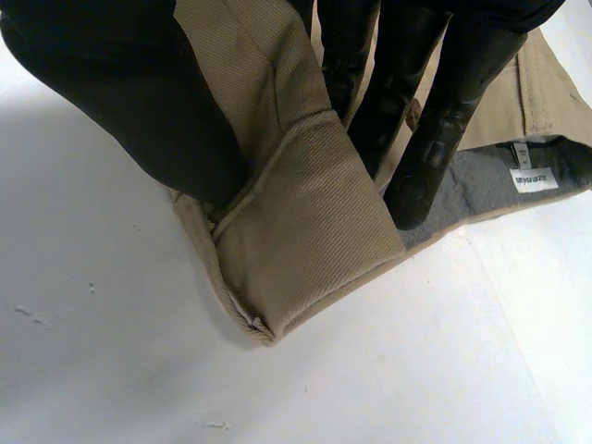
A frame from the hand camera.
<question>Taking 80 cm as the threshold, is the spot at pixel (566, 40) beyond it from the camera?</question>
<answer>No.</answer>
<question>How far into the scene is the spot at pixel (382, 357), counting from the camera? [cm] Round it. Just the number.</question>
<answer>16</answer>
<question>What's the camera-distance offset of the spot at pixel (555, 250) beyond the spot at pixel (187, 359)? [cm] Round it. Just the number.</question>
<answer>13</answer>
<question>Guess how far the spot at pixel (464, 318) is from the lens. [cm] Round it. Just the number.</question>
<answer>20</answer>
<question>What's the camera depth reading for the spot at pixel (516, 333)? [cm] Round it. Just the number.</question>
<answer>21</answer>
<question>the spot at pixel (230, 388) further than 8 cm from cam</question>
<answer>Yes.</answer>
